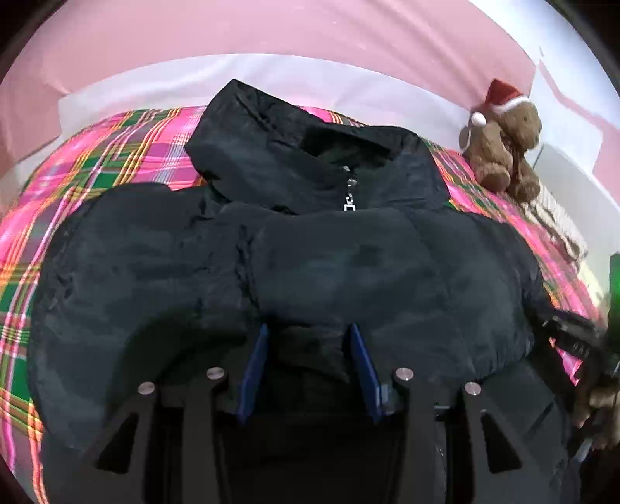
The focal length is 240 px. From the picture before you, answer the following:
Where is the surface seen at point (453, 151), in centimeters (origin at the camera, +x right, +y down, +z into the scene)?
(53.9, -42.0, 67.6)

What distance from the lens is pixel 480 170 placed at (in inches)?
21.44

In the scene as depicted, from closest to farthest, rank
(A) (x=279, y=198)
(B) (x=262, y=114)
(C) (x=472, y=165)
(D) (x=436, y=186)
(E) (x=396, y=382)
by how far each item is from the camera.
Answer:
1. (E) (x=396, y=382)
2. (A) (x=279, y=198)
3. (D) (x=436, y=186)
4. (B) (x=262, y=114)
5. (C) (x=472, y=165)

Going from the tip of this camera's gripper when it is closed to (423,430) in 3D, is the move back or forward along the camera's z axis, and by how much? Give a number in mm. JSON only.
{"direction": "back", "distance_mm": 85}

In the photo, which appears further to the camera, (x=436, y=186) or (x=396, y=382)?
(x=436, y=186)

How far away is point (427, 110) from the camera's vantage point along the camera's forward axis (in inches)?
22.83

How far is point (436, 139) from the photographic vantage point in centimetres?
66.4

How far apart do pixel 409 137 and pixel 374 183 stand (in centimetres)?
14.9

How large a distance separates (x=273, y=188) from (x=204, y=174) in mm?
70

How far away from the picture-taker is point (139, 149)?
0.942 feet

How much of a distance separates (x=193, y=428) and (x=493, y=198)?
2.522ft

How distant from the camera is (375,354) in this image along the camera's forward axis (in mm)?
88

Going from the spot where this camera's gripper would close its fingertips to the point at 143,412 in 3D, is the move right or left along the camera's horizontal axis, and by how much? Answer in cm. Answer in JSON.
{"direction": "left", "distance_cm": 4.8}

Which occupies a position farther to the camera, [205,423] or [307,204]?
[307,204]

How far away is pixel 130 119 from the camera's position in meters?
0.37

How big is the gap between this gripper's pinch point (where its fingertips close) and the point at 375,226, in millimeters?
71

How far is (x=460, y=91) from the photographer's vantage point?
0.51 m

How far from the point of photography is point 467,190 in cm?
47.3

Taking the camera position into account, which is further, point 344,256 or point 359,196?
point 359,196

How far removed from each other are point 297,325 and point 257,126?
0.671ft

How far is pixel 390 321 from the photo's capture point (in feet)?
0.36

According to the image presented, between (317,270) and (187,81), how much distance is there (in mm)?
645

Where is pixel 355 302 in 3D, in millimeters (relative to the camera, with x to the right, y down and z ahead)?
(24, 18, 113)

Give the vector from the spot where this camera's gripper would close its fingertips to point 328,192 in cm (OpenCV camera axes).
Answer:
(1.9, -9.8, 6.9)

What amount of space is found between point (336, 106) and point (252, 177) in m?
0.55

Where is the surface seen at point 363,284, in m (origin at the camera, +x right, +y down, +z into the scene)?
(0.028, 0.009, 0.115)

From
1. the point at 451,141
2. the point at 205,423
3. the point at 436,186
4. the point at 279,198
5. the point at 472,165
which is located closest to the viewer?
the point at 205,423
